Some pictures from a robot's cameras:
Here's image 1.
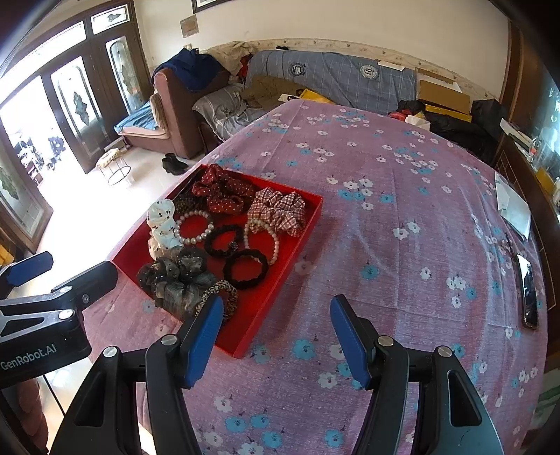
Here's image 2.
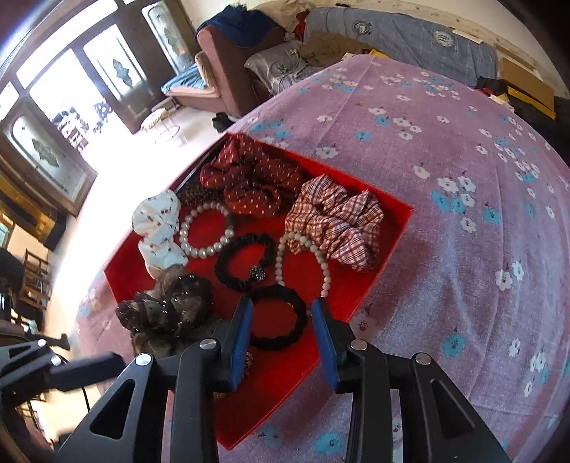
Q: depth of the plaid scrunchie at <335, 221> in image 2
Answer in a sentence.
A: The plaid scrunchie at <335, 221> in image 2 lies at roughly 6.4 inches from the camera.
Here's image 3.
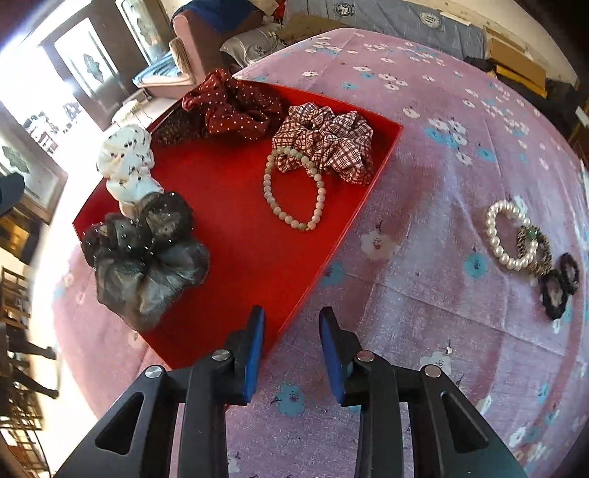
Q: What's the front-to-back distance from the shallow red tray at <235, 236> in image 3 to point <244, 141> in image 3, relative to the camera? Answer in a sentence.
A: The front-to-back separation from the shallow red tray at <235, 236> in image 3 back to point <244, 141> in image 3 is 1.3 inches.
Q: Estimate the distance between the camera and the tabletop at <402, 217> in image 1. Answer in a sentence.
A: From where the picture was taken, the tabletop at <402, 217> in image 1 is about 12.3 inches away.
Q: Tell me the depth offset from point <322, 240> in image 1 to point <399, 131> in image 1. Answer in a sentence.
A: Measured from the camera, point <399, 131> in image 1 sits behind point <322, 240> in image 1 by 7.9 inches.
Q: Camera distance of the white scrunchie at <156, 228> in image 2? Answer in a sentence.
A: Measured from the camera, the white scrunchie at <156, 228> in image 2 is 6.8 inches away.
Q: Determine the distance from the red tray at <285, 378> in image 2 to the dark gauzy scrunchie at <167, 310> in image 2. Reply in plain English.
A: Straight-line distance, the red tray at <285, 378> in image 2 to the dark gauzy scrunchie at <167, 310> in image 2: 4.2 inches.
